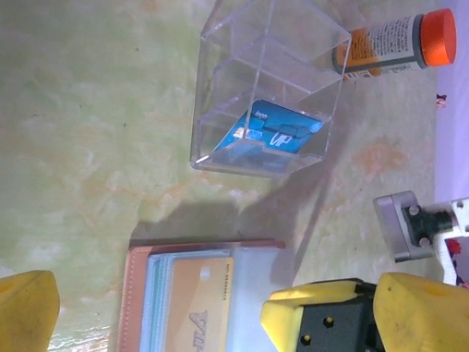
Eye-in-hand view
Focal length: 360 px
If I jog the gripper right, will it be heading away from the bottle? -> Nope
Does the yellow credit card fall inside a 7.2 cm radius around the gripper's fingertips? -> Nope
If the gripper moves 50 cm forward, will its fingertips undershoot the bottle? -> Nope
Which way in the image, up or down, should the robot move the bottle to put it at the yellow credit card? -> Down
